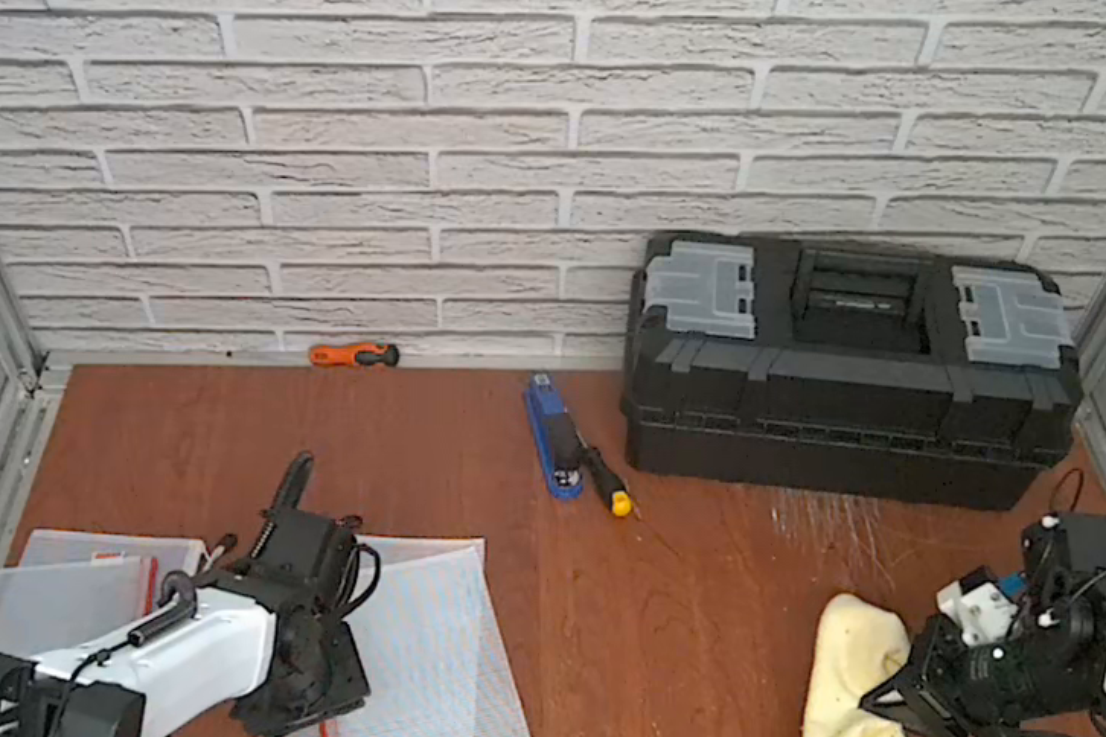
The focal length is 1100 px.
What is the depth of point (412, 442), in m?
1.171
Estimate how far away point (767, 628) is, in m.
1.023
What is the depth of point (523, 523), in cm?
109.5
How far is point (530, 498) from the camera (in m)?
1.120
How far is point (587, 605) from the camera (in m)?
1.040
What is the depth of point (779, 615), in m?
1.033
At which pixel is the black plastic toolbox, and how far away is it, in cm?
(907, 384), 98.7 cm
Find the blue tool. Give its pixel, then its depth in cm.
(562, 457), 109.1 cm
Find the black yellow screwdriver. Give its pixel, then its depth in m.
(617, 500), 1.087 m
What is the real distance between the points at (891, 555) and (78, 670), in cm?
80.0
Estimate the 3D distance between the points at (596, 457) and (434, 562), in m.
0.203
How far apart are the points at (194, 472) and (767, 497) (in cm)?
58.8
